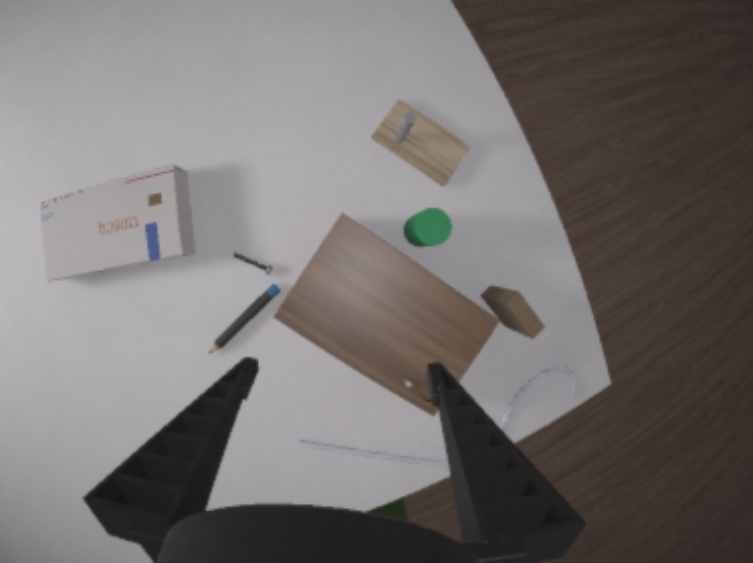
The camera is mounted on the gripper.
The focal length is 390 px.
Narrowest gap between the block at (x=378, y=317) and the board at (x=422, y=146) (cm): 8
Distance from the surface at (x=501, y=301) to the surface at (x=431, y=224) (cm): 9
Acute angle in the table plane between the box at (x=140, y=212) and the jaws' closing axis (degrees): 10
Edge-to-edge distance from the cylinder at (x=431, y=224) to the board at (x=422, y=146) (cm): 3
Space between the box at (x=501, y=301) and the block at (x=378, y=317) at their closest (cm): 1
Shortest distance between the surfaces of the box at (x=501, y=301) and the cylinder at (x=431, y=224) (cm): 7
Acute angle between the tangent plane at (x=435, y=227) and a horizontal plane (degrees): 0
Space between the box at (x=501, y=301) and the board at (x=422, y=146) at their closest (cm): 10
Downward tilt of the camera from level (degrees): 84
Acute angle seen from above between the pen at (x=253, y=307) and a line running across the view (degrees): 42
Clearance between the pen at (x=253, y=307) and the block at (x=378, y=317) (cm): 1
